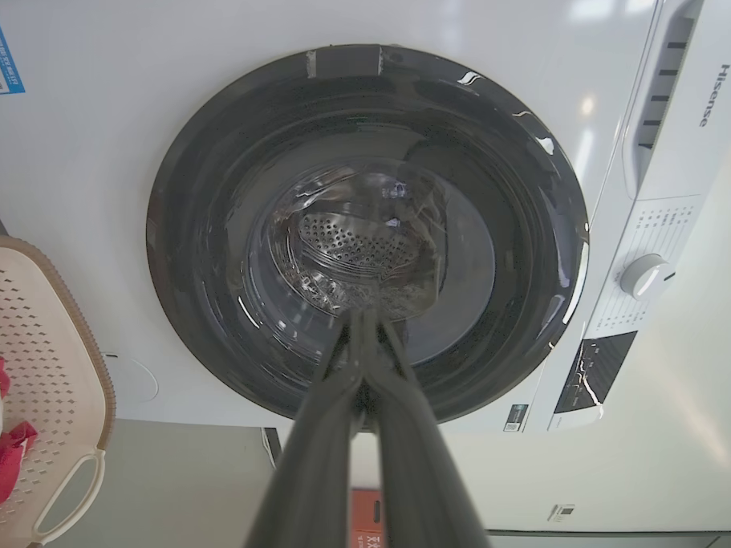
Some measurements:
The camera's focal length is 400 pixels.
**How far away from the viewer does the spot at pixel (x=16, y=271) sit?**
I'd say 40.4 centimeters.

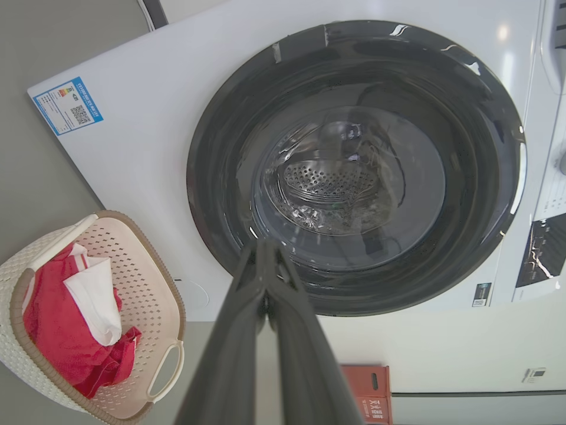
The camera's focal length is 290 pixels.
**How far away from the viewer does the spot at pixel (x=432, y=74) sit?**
I'd say 35.7 centimeters.

